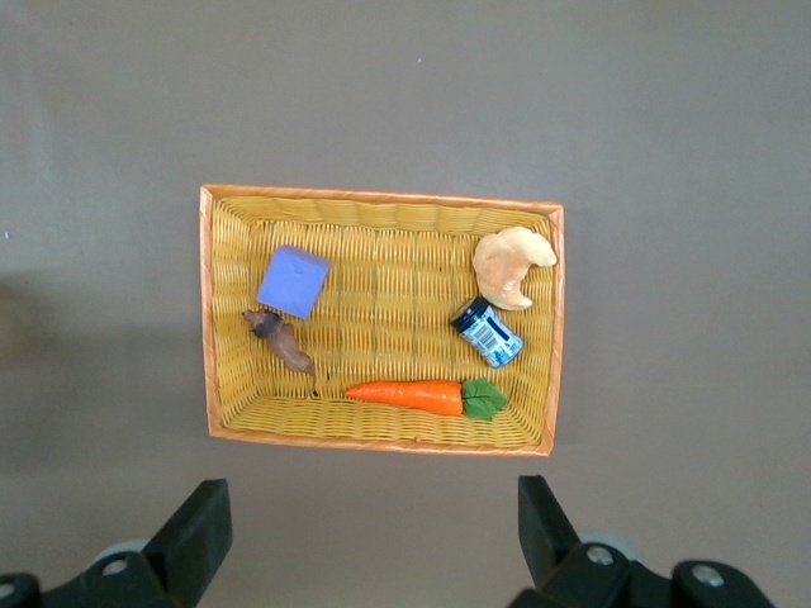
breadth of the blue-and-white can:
4.4 cm
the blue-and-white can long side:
8.1 cm
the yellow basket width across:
39.5 cm
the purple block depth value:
53.4 cm
